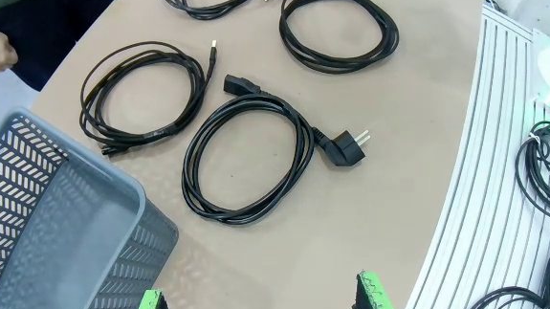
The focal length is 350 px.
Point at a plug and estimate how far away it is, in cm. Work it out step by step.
Position in the image: (342, 149)
Endpoints: (340, 166), (341, 133)
Apparent span = √((341 - 340)² + (166 - 133)²) = 33 px
Actual span ≈ 3.6 cm
Distance = focal length · actual span / apparent span = 350 · 3.6 / 33 = 38.2 cm
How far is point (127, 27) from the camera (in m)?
0.482
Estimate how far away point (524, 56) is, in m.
0.596
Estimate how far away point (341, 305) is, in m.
0.346
